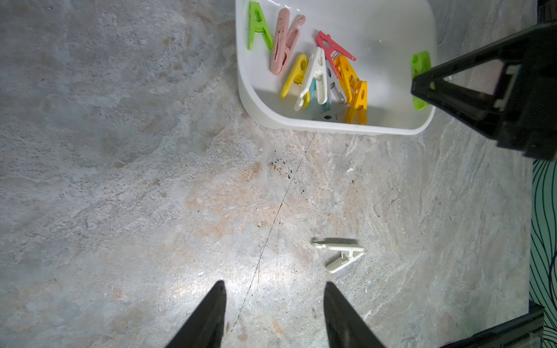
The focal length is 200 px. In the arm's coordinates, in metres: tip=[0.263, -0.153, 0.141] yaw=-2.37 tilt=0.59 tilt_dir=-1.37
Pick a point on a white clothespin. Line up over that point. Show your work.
White clothespin: pixel (351, 251)
Where the gripper would land: (234, 228)
Gap right in the image ≈ 0.150 m
Gap up in the image ≈ -0.039 m
Image right, in the arm's axes = (cos(yaw), sin(yaw)) = (cos(-2.37), sin(-2.37)) = (-0.717, -0.697)
Image up, in the arm's axes = (-sin(yaw), cos(yaw)) = (0.697, -0.717)
Move = gap right × image right + gap up × image up = 0.150 × (-0.717, -0.697) + (-0.039) × (0.697, -0.717) = (-0.135, -0.077) m
New position = tip + move = (0.263, -0.153) + (-0.135, -0.077) = (0.128, -0.230) m
Distance to move = √((-0.135)² + (-0.077)²) = 0.155 m
Lined up before moving (within 0.02 m)? 0.155 ≥ 0.02, so no
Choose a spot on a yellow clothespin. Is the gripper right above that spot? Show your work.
Yellow clothespin: pixel (358, 105)
Where the gripper would land: (234, 228)
Gap right in the image ≈ 0.163 m
Gap up in the image ≈ 0.144 m
Image right, in the arm's axes = (cos(yaw), sin(yaw)) = (cos(-2.37), sin(-2.37)) = (-0.717, -0.697)
Image up, in the arm's axes = (-sin(yaw), cos(yaw)) = (0.697, -0.717)
Move = gap right × image right + gap up × image up = 0.163 × (-0.717, -0.697) + 0.144 × (0.697, -0.717) = (-0.017, -0.217) m
New position = tip + move = (0.263, -0.153) + (-0.017, -0.217) = (0.246, -0.370) m
Distance to move = √((-0.017)² + (-0.217)²) = 0.218 m
Lined up (within 0.02 m)? 0.218 ≥ 0.02, so no
